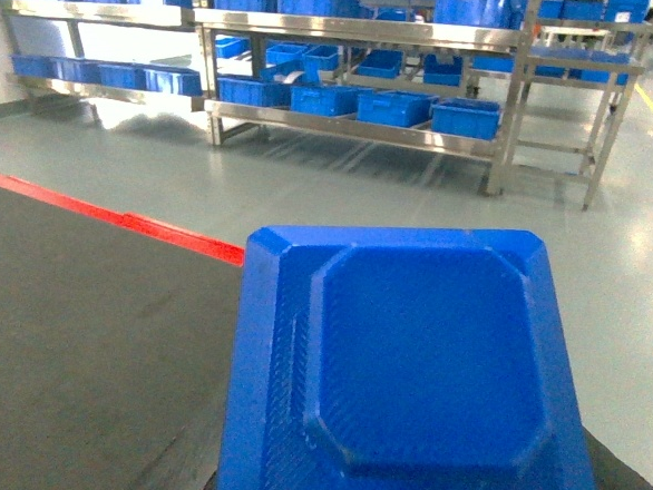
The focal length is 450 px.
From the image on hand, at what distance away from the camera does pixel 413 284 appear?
0.07 meters

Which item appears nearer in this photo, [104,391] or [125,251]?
[104,391]

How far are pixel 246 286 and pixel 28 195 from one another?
0.74 m

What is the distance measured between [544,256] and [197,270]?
1.542 feet

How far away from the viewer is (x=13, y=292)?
46.2 centimetres

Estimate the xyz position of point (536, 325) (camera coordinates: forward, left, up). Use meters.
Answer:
(0.062, -0.030, -0.011)

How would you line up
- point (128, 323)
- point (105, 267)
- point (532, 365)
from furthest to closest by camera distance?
point (105, 267) → point (128, 323) → point (532, 365)

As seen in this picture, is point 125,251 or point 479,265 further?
point 125,251

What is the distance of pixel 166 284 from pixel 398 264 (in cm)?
45.1

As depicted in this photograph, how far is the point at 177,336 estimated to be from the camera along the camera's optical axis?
40.8 centimetres

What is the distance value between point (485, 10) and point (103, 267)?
2299 millimetres

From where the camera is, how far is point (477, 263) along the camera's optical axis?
6.6cm

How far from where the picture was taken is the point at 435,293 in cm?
6.5

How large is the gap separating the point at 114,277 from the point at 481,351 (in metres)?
0.49

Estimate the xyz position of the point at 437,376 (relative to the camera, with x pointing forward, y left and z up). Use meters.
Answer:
(0.062, -0.015, -0.018)

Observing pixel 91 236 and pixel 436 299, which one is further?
pixel 91 236

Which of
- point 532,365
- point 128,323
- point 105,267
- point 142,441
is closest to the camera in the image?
point 532,365

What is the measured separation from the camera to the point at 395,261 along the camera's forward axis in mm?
65

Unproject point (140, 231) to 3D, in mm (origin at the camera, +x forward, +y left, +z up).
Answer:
(580, 236, 18)

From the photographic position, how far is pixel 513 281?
65 millimetres

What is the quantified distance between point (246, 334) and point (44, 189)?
76.5cm

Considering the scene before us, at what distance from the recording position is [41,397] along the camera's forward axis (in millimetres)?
343

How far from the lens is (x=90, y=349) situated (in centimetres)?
39.0
